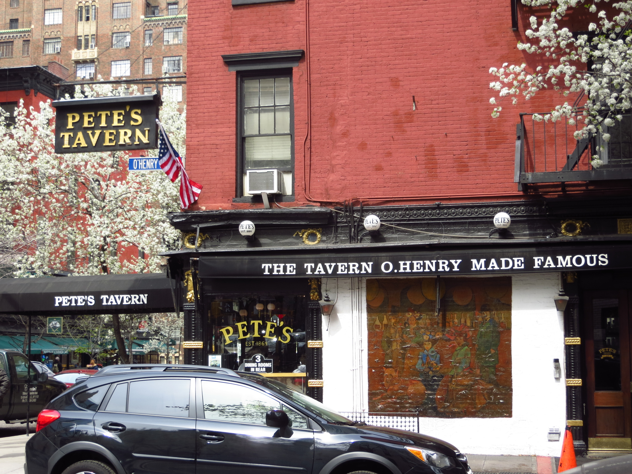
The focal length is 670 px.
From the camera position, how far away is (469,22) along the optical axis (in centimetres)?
1222

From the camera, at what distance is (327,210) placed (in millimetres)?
12117

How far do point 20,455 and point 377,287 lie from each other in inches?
267

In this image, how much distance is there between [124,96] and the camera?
12484 millimetres

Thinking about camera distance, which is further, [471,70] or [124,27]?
[124,27]

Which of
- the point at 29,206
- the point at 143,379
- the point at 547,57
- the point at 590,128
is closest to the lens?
the point at 143,379

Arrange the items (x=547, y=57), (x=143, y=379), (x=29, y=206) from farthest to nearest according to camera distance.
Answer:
(x=29, y=206), (x=547, y=57), (x=143, y=379)

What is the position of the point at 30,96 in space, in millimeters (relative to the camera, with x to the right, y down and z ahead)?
(-16712, -8219, 39188)

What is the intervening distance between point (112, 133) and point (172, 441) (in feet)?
24.2

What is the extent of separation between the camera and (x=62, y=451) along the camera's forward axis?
710 cm

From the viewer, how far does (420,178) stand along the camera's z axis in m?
12.1

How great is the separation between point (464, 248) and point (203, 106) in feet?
18.6

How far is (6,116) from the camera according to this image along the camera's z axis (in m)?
37.0

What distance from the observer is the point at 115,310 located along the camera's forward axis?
44.9ft

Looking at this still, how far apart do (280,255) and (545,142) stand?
5.04 meters

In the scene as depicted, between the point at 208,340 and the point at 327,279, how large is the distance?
2.53 metres

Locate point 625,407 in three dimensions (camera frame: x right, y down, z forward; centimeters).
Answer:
(517, 285, 1120)

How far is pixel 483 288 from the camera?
1168 cm

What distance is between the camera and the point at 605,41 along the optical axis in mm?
10352

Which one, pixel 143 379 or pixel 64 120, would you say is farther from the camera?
pixel 64 120

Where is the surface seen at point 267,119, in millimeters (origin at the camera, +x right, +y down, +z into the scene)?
(-952, -2277, 13039)

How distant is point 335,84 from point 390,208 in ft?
8.59

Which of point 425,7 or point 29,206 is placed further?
point 29,206
